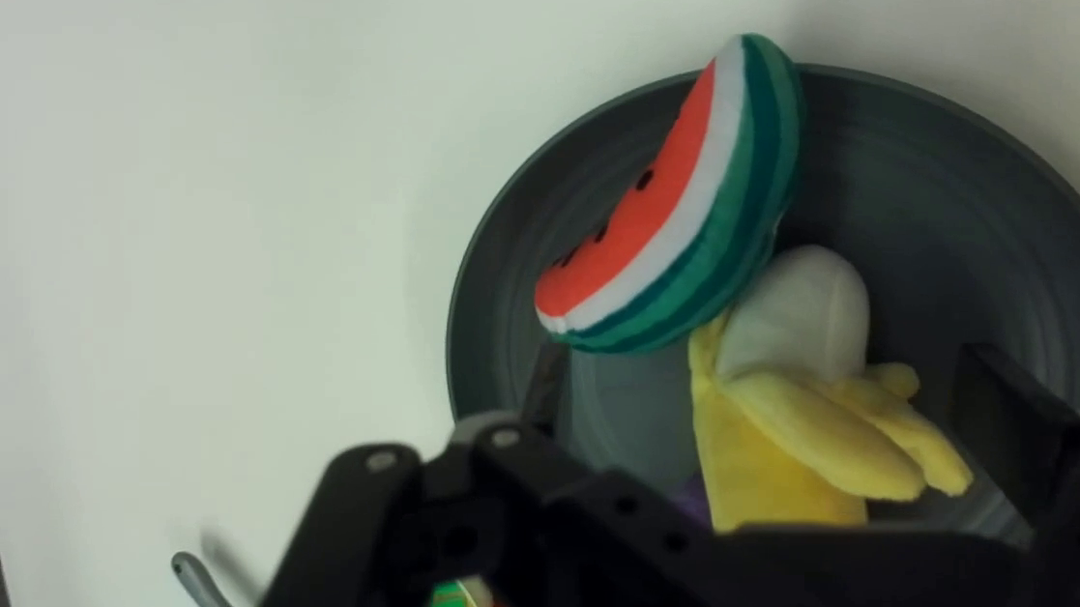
After spinning the image a full circle, would the banana plushie located at (814, 436) lie right or left of centre? right
If this image were a map with north pointing up, which of the watermelon plushie located at (659, 270) or the banana plushie located at (814, 436) would lie further north? the watermelon plushie
Would the gray plate located at (973, 241) get closer to the centre if the camera's view shifted left? no
